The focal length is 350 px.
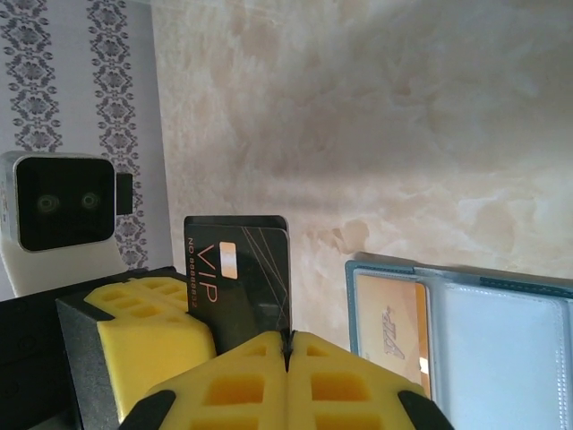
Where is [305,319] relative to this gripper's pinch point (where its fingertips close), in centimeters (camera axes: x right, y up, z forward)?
(1.7, -5.9, 23.9)

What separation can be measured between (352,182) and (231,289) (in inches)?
6.87

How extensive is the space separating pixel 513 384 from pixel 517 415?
0.047 feet

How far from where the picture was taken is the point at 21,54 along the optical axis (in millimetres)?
609

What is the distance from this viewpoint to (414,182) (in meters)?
0.216

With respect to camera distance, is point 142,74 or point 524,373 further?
point 142,74

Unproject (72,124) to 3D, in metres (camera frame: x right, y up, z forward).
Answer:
(-0.403, 0.177, 0.657)

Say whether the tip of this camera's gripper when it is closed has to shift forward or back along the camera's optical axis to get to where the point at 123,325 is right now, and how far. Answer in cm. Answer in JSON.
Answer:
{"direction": "forward", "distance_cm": 2.4}

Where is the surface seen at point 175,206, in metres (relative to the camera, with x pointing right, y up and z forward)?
(-0.206, 0.023, 0.655)

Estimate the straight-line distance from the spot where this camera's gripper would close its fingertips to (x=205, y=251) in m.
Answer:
0.043

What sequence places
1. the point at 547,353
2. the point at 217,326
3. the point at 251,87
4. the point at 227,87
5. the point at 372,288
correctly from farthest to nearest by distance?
the point at 227,87, the point at 251,87, the point at 372,288, the point at 547,353, the point at 217,326

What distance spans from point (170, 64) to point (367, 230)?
50.8cm

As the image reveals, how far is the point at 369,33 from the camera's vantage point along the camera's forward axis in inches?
9.19

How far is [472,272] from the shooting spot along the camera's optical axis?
0.192 m

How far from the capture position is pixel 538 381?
15.9 cm

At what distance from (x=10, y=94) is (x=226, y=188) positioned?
18.30 inches

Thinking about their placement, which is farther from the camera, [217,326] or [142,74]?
[142,74]

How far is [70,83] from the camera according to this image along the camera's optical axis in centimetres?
65.1

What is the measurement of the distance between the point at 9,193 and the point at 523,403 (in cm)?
25.0

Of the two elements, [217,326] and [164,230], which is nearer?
[217,326]

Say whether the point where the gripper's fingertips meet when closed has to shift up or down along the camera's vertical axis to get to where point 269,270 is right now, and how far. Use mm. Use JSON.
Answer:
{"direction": "up", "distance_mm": 22}

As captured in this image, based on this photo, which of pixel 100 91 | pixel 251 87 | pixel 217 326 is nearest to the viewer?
pixel 217 326

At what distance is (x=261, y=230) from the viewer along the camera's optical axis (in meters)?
0.095

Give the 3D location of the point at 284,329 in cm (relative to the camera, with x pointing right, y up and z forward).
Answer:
(-0.1, -2.9, 9.3)

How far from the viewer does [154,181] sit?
0.740m

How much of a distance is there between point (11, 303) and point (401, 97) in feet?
0.738

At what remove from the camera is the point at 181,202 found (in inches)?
24.42
